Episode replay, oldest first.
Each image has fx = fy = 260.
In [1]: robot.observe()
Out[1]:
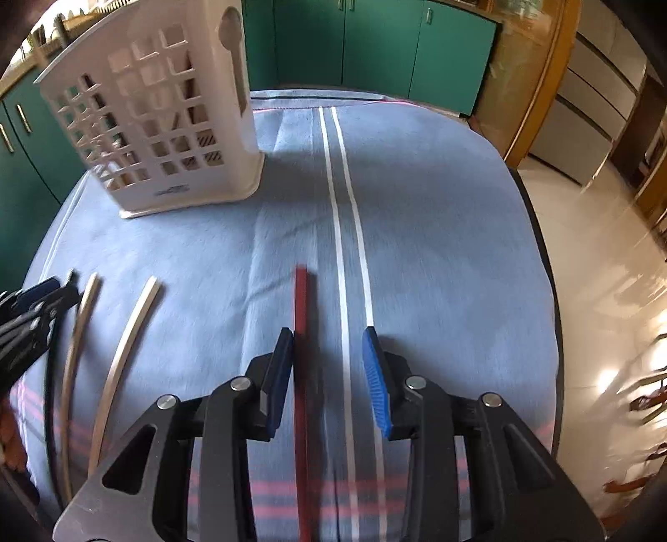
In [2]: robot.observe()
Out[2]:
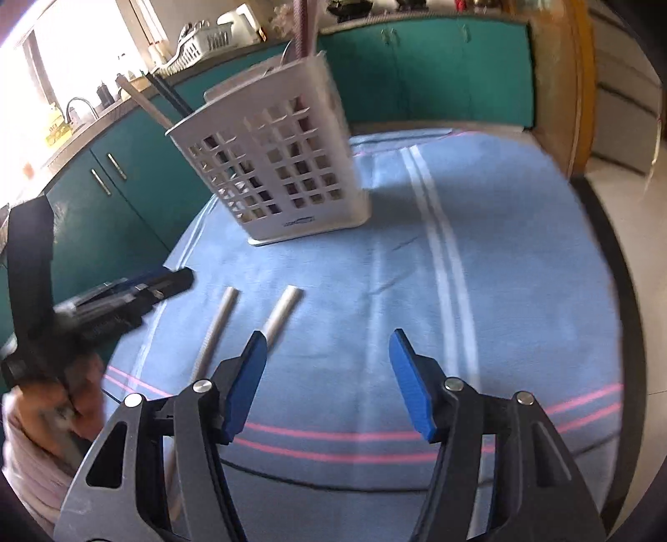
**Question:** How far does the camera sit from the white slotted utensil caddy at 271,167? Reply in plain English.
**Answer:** Somewhere near 19.9 centimeters.

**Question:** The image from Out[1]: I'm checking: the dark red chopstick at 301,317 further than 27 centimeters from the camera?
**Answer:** no

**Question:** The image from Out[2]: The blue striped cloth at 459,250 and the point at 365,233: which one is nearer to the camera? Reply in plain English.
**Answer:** The blue striped cloth at 459,250.

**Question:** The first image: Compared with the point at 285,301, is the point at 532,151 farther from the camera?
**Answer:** yes

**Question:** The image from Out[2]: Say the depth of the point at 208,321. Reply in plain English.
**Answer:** 23.1 centimeters, roughly.

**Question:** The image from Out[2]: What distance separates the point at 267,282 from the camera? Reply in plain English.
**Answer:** About 23.9 centimeters.

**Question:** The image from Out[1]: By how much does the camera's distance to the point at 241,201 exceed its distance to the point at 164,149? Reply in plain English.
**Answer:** Depth difference is 4.8 centimeters.

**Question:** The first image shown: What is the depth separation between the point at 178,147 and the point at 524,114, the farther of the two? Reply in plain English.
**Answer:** by 54.5 centimeters

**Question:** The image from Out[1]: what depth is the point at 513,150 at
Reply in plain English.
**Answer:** Its depth is about 87.7 centimeters.

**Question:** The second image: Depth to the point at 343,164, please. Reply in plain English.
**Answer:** Its depth is about 19.6 centimeters.

